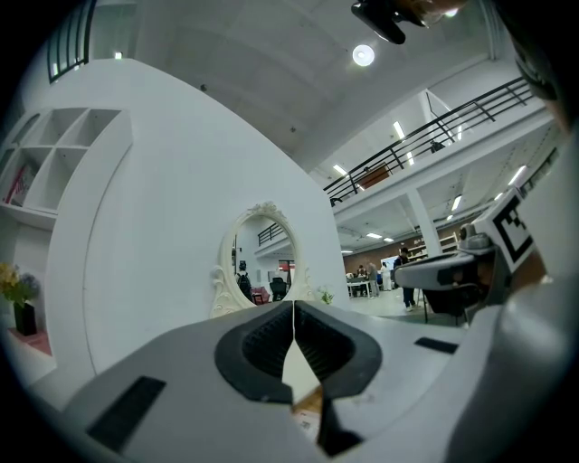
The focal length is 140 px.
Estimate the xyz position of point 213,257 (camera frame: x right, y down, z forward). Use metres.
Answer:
(-0.406, 0.139, 0.660)

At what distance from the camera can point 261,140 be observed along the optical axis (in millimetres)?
1244

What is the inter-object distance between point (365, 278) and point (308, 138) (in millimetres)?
6768

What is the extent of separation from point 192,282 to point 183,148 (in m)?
0.860

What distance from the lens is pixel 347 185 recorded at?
165.04 inches

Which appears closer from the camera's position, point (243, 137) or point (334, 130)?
point (243, 137)

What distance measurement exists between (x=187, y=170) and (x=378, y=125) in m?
5.521

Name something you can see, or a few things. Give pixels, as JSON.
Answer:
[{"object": "mirror", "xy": [258, 258]}]

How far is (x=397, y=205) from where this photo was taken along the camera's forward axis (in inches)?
118.42

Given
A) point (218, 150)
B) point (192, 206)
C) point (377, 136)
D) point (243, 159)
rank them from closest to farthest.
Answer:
point (192, 206)
point (218, 150)
point (243, 159)
point (377, 136)

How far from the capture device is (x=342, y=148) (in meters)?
4.556

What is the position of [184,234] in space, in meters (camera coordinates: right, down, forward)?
(-0.547, 0.019, 0.596)

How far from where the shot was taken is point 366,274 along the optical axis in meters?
6.102

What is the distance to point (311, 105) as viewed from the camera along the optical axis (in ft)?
11.674

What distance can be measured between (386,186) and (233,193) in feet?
10.897

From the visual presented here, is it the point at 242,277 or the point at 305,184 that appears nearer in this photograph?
the point at 242,277

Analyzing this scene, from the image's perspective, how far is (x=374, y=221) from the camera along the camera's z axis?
4.092m

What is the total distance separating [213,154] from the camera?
83.8cm
